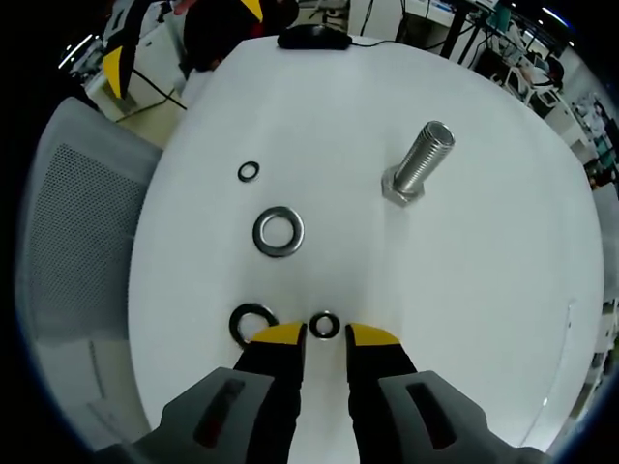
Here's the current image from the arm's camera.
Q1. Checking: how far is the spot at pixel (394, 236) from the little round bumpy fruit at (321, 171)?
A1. Not in view.

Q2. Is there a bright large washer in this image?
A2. Yes.

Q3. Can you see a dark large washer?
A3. Yes.

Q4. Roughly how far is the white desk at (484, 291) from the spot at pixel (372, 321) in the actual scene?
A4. 10.2 cm.

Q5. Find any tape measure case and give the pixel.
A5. Tape measure case not visible.

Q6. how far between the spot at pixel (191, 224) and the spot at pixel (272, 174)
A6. 7.5 cm.

